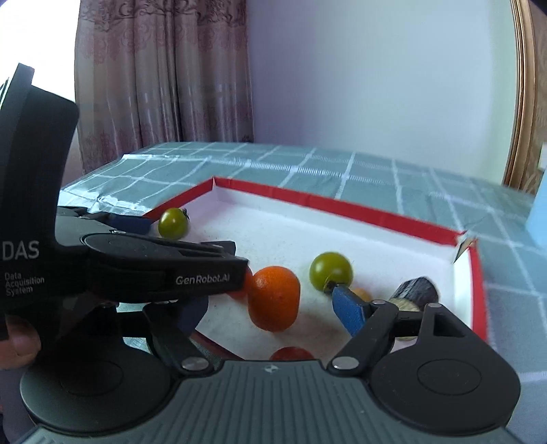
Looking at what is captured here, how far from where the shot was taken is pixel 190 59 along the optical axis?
834 mm

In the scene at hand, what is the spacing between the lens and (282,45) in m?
0.97

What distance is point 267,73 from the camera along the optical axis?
1.09m

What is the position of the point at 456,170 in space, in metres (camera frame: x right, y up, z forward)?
(0.717, 0.226, 0.783)

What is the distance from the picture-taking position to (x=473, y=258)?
173 millimetres

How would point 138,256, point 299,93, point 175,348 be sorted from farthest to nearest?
point 299,93 > point 138,256 > point 175,348

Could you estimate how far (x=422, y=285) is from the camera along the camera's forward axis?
153 millimetres

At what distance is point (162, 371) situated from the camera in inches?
2.02

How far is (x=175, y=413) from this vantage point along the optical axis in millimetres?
39

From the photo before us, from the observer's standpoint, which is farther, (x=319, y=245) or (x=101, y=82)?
(x=101, y=82)

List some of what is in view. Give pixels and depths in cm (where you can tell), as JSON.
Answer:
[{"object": "kumquat", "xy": [274, 298], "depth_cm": 11.7}, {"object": "red fruit", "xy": [291, 354], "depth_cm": 13.1}, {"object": "tan nut", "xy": [361, 294]}]

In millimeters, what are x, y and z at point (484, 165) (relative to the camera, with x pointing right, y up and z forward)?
(799, 239, 691)

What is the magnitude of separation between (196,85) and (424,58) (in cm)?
91.3

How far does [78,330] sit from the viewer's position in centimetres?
7.0

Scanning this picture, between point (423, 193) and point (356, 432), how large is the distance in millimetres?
409

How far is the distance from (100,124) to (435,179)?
3.386 ft

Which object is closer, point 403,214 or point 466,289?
point 466,289

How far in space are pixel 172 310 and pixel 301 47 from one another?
119.1 cm
